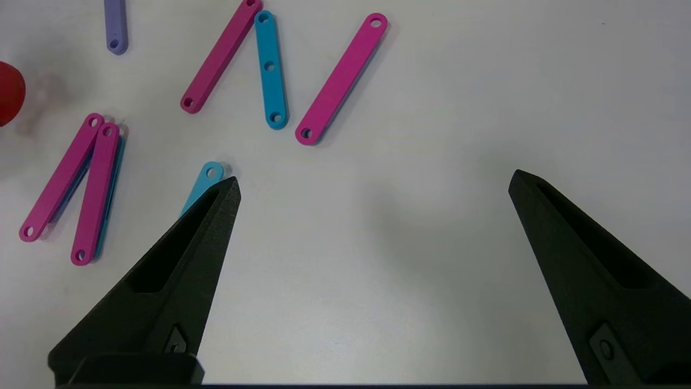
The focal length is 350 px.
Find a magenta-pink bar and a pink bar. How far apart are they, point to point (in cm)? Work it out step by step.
Magenta-pink bar: pixel (109, 131), depth ≈ 32.3 cm
Pink bar: pixel (49, 201), depth ≈ 31.3 cm
Difference across the image ≈ 8.1 cm
Depth difference = 32.3 − 31.3 = 1.0 cm
Straight-line distance = √(difference across the image² + depth difference²) = √(8.1² + 1.0²) = 8.2 cm
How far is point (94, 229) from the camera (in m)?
0.299
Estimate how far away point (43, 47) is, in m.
0.369
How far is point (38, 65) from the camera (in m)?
0.365
